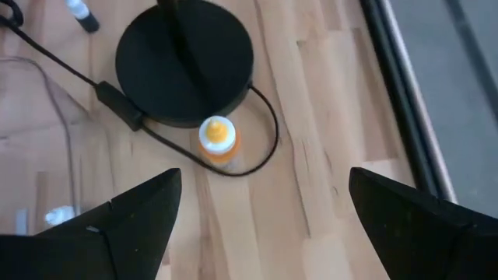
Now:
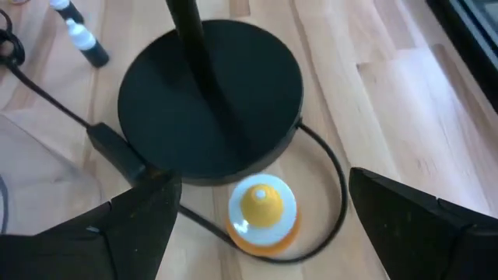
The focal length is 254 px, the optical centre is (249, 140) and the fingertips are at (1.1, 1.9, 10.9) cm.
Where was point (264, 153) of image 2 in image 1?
[224, 105]
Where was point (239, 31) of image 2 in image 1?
[205, 9]
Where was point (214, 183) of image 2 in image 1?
[190, 126]
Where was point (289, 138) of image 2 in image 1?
[243, 95]
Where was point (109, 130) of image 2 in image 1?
[111, 87]
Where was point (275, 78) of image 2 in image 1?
[233, 50]
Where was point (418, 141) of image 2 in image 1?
[330, 100]
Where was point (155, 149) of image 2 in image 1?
[147, 102]
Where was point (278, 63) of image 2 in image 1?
[235, 38]
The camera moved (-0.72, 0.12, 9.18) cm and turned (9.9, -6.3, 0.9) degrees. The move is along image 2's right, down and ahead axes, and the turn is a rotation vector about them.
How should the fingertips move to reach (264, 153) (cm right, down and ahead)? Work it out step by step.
Match in image 1: (224, 105)
Lens distortion: small, but the shift is too small to rely on once the turn is undone
Estimated depth ≈ 18.3 cm
Right of the camera = (x - centre x) * depth / focal length = (264 - 249) * 18.3 / 254 = 1.1 cm
Down from the camera = (y - centre y) * depth / focal length = (153 - 140) * 18.3 / 254 = 0.9 cm
From the fingertips = (right, down, depth) - fingertips = (1.1, 0.9, 18.3) - (1.1, 1.9, 10.9) = (0.0, -1.0, 7.4) cm
If I closed now, would that point be between the fingertips? no
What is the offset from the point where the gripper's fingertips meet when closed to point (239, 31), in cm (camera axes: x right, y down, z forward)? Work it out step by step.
Match in image 1: (205, 9)
Lens distortion: small
Corrected for the turn = (205, 9) rotated by (-9.9, 6.3, -0.9) degrees = (234, 62)
Parallax in y = 62 - 31 = 31 px
Pixels from centre = 62 - 140 = -78 px
Depth = (focal length * move down - pixels from centre * move ahead) / parallax = (254 * 0.12 - (-78) * 9.18) / 31 = (30.48 - (-716.04)) / 31 = 746.52 / 31 = 24.1 cm
Right of the camera = (x - centre x) * depth / focal length = (239 - 249) * 24.1 / 254 = -0.9 cm
Down from the camera = (y - centre y) * depth / focal length = (31 - 140) * 24.1 / 254 = -10.3 cm
From the fingertips = (right, down, depth) - fingertips = (-0.9, -10.3, 24.1) - (1.1, 1.9, 10.9) = (-2.0, -12.2, 13.2) cm
If I closed now, would that point be between the fingertips? no
